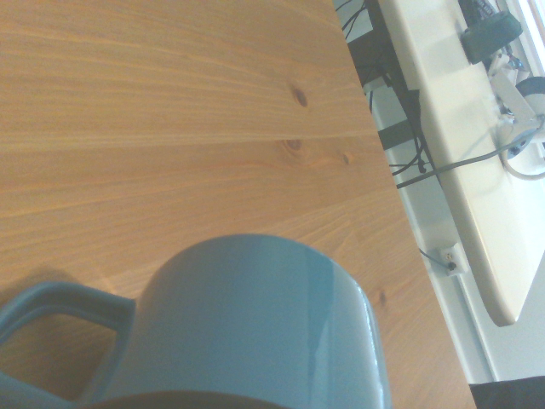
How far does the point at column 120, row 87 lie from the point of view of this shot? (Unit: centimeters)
about 21 cm

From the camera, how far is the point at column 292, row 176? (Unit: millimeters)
about 302 mm

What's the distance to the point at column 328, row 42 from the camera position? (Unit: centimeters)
about 41 cm

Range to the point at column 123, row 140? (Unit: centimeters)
about 20 cm

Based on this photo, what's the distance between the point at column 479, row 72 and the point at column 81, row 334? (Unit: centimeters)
about 90 cm

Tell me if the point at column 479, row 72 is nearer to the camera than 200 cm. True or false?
true

